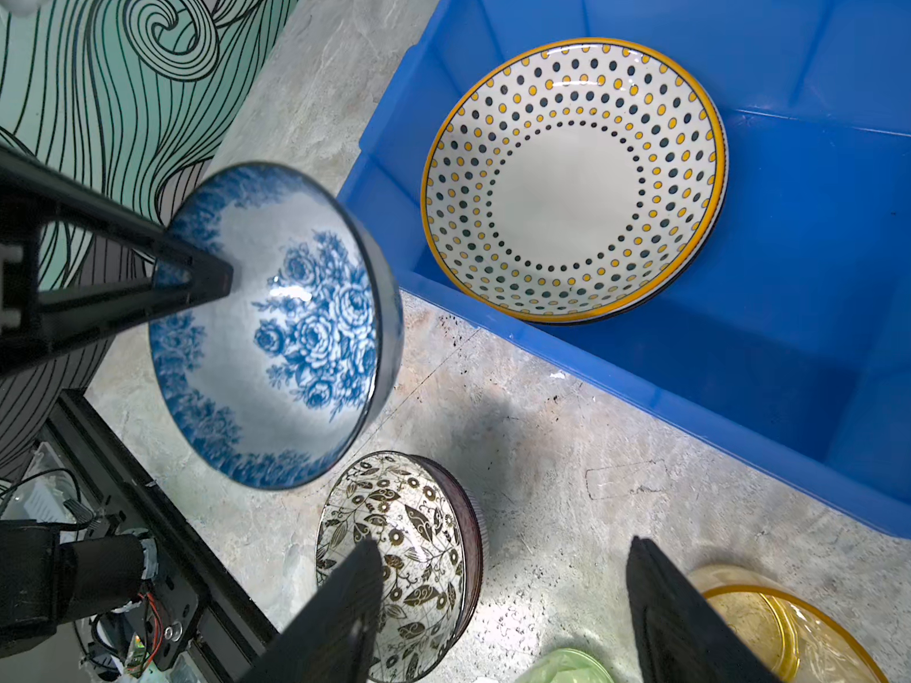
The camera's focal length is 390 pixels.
- Direction check: does moving the yellow cup to the tilted blue flowered bowl at [292, 358] mean going left or right in the image?
- Left
- If the tilted blue flowered bowl at [292, 358] stays put, does the dotted plate at [567, 178] need a nudge closer to the camera or farther from the camera to meet it?
- Closer
- Looking at the image, is the blue bin at [830, 388] to the left or to the right of the gripper's fingertips?
- Right
- Taking the dotted plate at [567, 178] as the reference point, is the leaf-patterned bowl at [412, 525] to the right or to the left in the picture?
- Left
